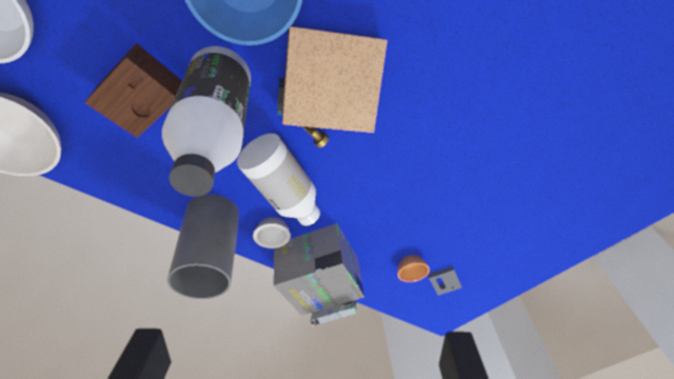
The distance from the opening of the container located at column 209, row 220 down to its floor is 104 millimetres.
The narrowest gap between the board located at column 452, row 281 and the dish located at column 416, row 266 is 32 millimetres.
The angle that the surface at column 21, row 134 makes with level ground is 0°.
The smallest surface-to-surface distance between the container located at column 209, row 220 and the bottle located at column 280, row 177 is 60 millimetres.
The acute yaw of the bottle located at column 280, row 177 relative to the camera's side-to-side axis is 65°.
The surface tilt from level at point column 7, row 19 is 0°.
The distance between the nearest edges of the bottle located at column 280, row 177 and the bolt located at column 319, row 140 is 27 millimetres.
